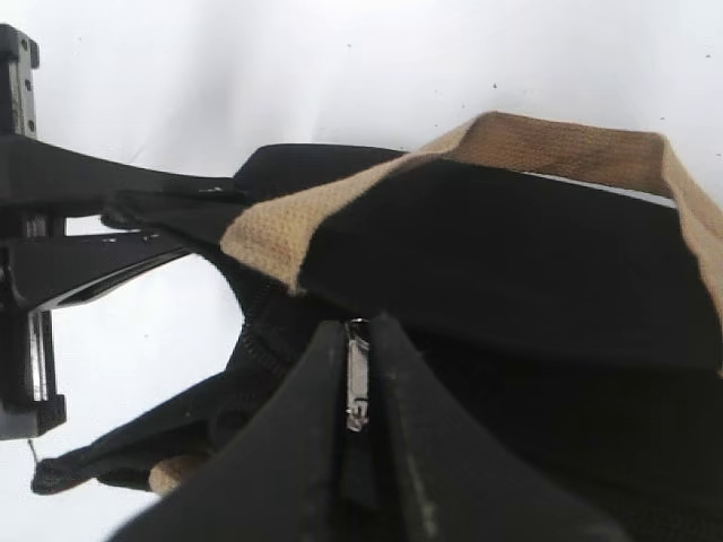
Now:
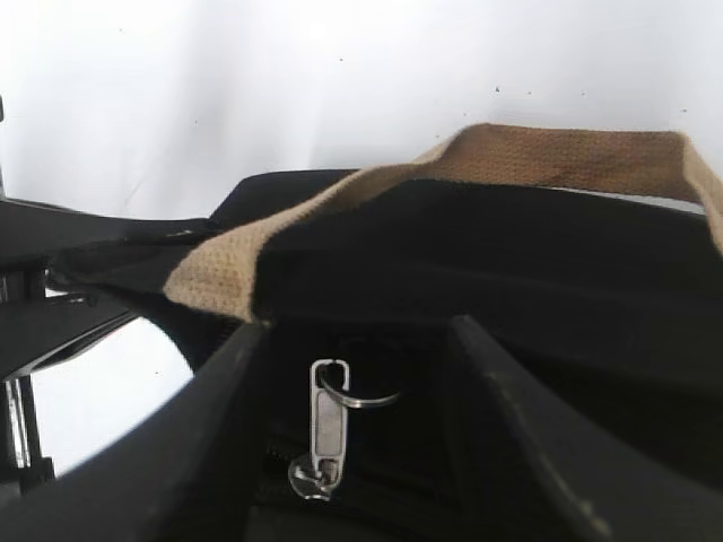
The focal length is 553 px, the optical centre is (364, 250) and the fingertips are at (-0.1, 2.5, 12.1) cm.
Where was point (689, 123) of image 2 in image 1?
[666, 123]
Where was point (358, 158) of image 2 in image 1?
[360, 137]
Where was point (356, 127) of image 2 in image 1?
[360, 106]
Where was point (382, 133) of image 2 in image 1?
[384, 115]
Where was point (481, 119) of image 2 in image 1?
[490, 108]
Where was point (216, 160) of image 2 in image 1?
[220, 130]
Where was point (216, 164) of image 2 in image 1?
[220, 134]
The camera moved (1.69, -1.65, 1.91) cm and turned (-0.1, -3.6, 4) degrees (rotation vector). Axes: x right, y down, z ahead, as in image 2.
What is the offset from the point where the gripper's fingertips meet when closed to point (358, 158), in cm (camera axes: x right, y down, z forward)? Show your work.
Match in image 1: (360, 137)
Lens distortion: small
Without the rotation = (360, 137) rotated by (0.1, 3.6, -4) degrees = (387, 135)
Parallax in x = 387 − 358 = 29 px
Pixels from centre = 387 − 364 = 23 px
Depth = (focal length × move right − pixels from centre × move ahead) / parallax = (553 × 1.69 − 23 × 1.91) / 29 = (934.57 − 43.93) / 29 = 890.64 / 29 = 30.7 cm
Right of the camera = (x − centre x) × depth / focal length = (358 − 364) × 30.7 / 553 = -0.3 cm
Down from the camera = (y − centre y) × depth / focal length = (158 − 250) × 30.7 / 553 = -5.1 cm
From the fingertips = (right, down, depth) − fingertips = (-0.3, -5.1, 30.7) − (-0.1, 2.5, 12.1) = (-0.2, -7.6, 18.6) cm
Is that point where the fingertips would close? no
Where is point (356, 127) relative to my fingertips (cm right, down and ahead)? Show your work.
Match in image 1: (360, 106)
Lens distortion: small
Without the rotation = (360, 106) rotated by (0.1, 3.6, -4) degrees = (385, 104)
Parallax in x = 385 − 356 = 29 px
Pixels from centre = 385 − 364 = 21 px
Depth = (focal length × move right − pixels from centre × move ahead) / parallax = (553 × 1.69 − 21 × 1.91) / 29 = (934.57 − 40.11) / 29 = 894.46 / 29 = 30.8 cm
Right of the camera = (x − centre x) × depth / focal length = (356 − 364) × 30.8 / 553 = -0.4 cm
Down from the camera = (y − centre y) × depth / focal length = (127 − 250) × 30.8 / 553 = -6.9 cm
From the fingertips = (right, down, depth) − fingertips = (-0.4, -6.9, 30.8) − (-0.1, 2.5, 12.1) = (-0.3, -9.4, 18.7) cm
Is that point where the fingertips would close? no
